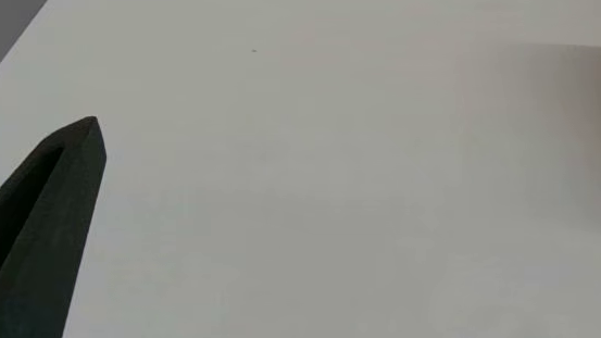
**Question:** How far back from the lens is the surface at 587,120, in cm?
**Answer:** 48.5 centimeters

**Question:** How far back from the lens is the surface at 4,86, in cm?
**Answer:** 48.2 centimeters

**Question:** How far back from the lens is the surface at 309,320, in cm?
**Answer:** 35.0 centimeters

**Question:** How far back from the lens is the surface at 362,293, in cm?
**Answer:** 36.4 centimeters

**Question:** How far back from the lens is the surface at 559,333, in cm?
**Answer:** 35.0 centimeters

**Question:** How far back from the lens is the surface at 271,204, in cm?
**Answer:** 40.9 centimeters

